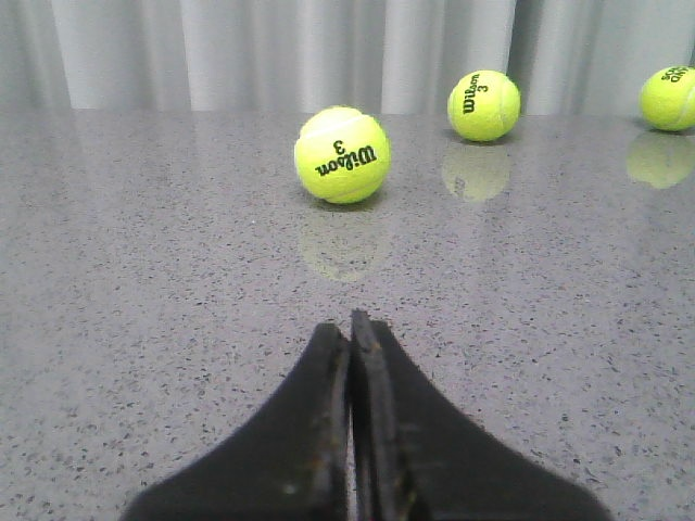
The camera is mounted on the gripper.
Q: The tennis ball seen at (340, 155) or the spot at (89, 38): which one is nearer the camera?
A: the tennis ball seen at (340, 155)
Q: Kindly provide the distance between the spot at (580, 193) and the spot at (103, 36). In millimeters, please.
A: 540 millimeters
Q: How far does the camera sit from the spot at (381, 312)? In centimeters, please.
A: 26.4 centimeters
